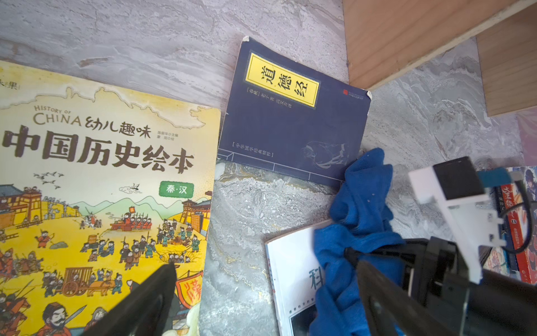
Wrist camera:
Measured from the camera, what are the coordinates of the book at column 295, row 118 along x right, y down, z forward? Please use cm.

(3.6, -5.4, 23.2)

